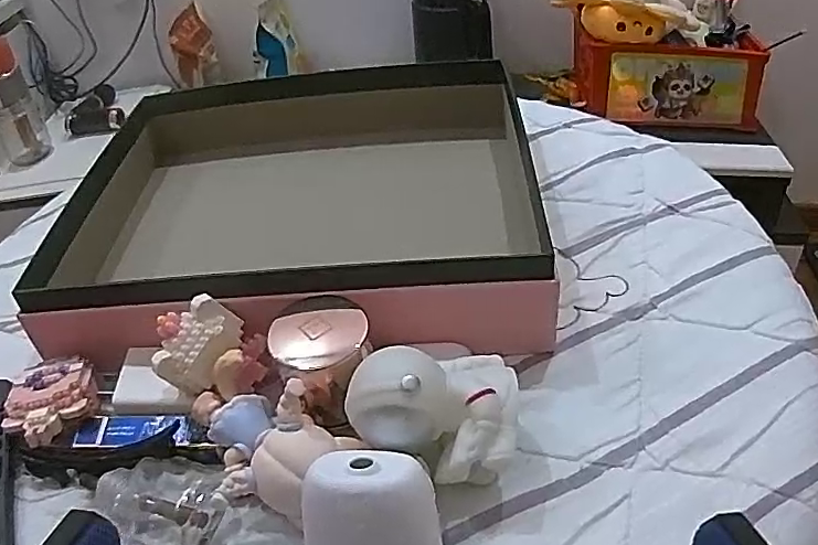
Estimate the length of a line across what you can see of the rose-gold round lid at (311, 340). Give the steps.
Physical size ~ 4.3 cm
Edges: (269, 348), (367, 330)
Size in pixels = sqrt((367 - 269)**2 + (348 - 330)**2) = 100 px
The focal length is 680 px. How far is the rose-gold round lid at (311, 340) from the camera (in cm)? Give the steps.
Distance = focal length * physical size / size in pixels = 680 * 4.3 / 100 = 29.2 cm
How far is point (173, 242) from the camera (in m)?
0.429
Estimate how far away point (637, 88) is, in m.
1.050
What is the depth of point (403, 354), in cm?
27.1
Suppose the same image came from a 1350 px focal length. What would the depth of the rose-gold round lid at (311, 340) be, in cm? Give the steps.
Distance = focal length * physical size / size in pixels = 1350 * 4.3 / 100 = 58.0 cm
